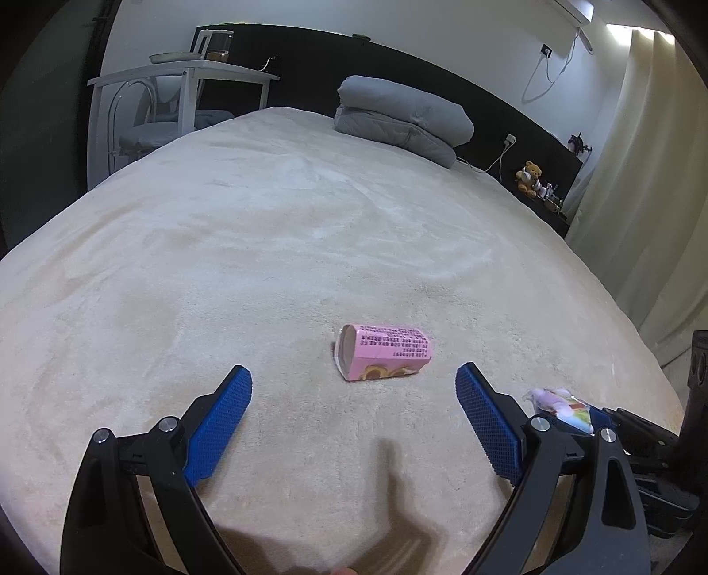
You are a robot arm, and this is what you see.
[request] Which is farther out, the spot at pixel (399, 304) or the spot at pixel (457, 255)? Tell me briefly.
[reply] The spot at pixel (457, 255), by depth.
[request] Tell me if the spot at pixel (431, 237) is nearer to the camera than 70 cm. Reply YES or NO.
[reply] YES.
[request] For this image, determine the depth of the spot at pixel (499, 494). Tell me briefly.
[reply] 13.0 cm.
